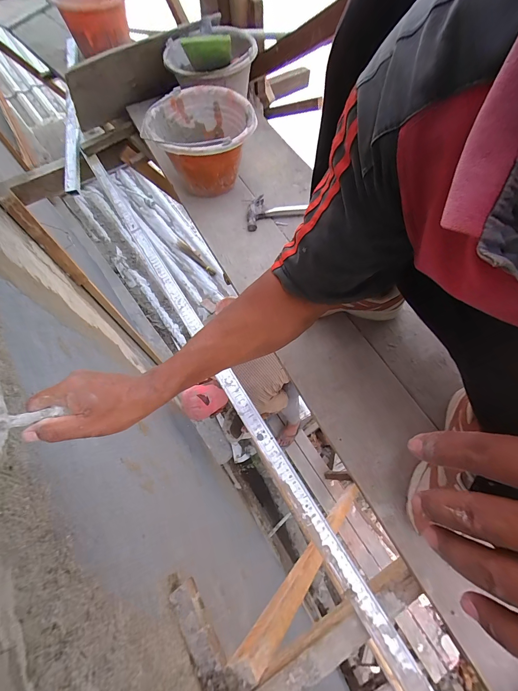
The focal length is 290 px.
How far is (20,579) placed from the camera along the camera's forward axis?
0.982 feet

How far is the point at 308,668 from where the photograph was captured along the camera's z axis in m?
0.443

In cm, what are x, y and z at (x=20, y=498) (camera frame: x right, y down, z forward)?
(-28.8, 18.5, 35.6)

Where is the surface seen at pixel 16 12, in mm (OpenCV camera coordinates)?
(-1235, -1693, 1496)

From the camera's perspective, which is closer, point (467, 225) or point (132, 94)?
point (467, 225)

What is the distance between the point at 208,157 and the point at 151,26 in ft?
5.660

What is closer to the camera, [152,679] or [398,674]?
[152,679]

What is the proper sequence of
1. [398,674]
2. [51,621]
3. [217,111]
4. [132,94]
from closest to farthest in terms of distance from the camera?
[51,621] < [398,674] < [217,111] < [132,94]

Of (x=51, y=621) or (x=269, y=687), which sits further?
(x=269, y=687)

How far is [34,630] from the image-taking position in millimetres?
284

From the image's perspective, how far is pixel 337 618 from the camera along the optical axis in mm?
481

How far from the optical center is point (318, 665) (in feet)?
1.456

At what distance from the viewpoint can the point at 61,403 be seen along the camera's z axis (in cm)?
31.6

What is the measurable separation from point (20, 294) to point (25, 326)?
0.437 feet

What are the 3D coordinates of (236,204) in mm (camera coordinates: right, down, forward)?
(-61, -382, 800)

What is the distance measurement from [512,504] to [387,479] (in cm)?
43.3

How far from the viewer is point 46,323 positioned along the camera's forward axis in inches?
28.64

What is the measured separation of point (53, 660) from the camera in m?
0.282

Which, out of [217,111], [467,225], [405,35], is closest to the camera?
[467,225]

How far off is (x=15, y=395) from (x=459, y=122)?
616mm

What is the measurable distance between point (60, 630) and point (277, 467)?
349mm

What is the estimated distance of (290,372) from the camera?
0.604 m

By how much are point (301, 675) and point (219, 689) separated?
141 mm
